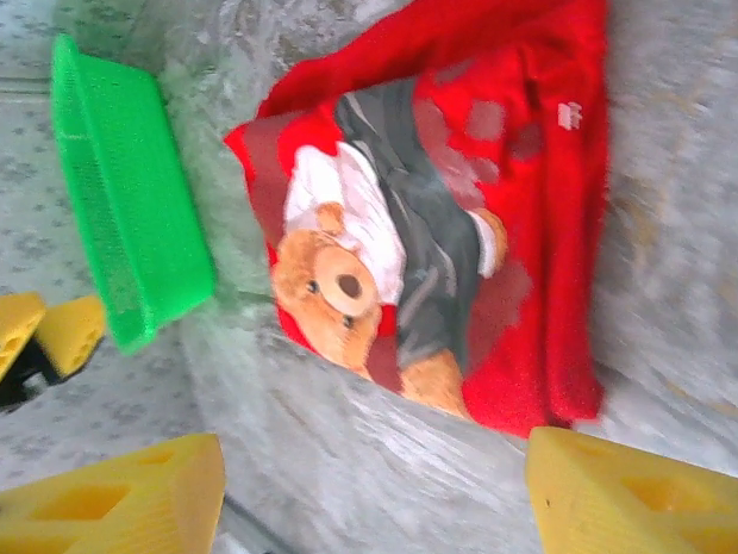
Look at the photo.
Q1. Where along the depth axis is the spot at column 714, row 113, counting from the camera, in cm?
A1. Estimated at 16.8 centimeters.

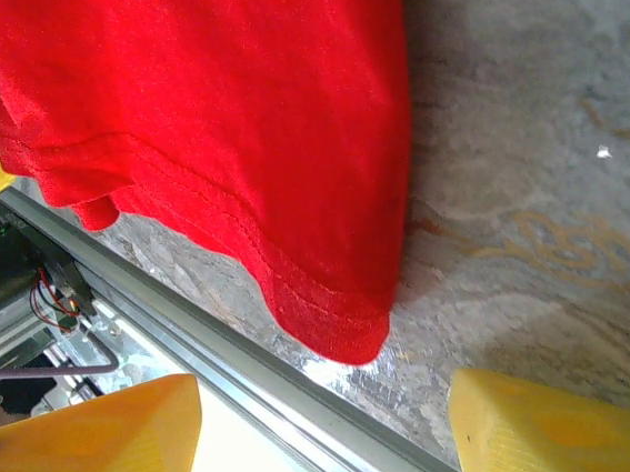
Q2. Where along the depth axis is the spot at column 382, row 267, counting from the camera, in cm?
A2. Estimated at 8.4 centimeters.

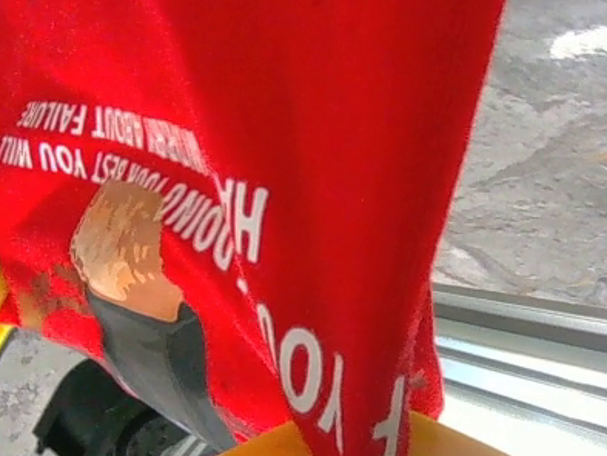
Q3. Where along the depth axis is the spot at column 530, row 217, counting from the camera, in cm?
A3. Estimated at 19.1 centimeters.

